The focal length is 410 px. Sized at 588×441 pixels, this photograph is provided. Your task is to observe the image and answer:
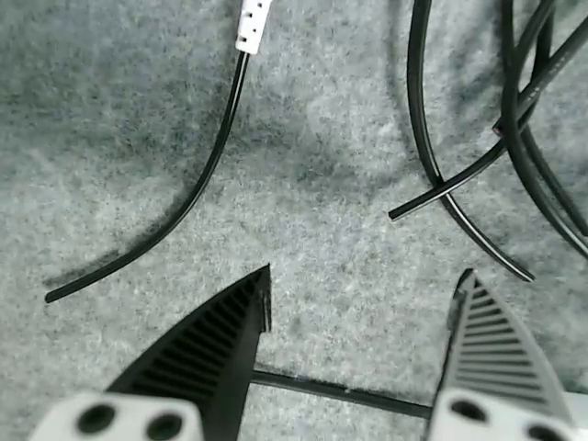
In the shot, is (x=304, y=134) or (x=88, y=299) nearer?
(x=304, y=134)

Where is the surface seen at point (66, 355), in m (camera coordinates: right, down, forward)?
(-0.096, 0.057, 0.176)

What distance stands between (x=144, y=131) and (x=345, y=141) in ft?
0.23

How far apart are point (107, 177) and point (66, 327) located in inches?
2.67

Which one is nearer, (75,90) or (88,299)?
(75,90)

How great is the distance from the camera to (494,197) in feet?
0.50

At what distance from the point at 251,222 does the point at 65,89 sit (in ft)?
0.26

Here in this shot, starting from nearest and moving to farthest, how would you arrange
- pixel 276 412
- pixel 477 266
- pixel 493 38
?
1. pixel 493 38
2. pixel 477 266
3. pixel 276 412

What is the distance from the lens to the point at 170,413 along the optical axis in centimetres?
7.2

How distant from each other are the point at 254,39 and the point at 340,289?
0.310ft

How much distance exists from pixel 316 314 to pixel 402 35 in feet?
0.35

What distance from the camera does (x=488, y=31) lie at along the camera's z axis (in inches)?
5.36

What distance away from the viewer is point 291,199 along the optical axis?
15.3cm

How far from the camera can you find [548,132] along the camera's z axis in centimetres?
14.5

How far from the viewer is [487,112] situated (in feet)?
0.47

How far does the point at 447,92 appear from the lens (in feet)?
0.47

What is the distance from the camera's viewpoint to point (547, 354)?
0.17 metres

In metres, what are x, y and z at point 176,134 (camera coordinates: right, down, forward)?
(-0.041, -0.030, 0.147)

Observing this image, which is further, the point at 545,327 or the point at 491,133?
the point at 545,327

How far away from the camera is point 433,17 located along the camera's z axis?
135mm

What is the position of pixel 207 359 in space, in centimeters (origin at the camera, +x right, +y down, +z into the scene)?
(-1.9, 3.1, 9.2)

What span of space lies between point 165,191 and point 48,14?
0.225 feet

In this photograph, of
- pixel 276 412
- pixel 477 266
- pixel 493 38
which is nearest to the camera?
pixel 493 38
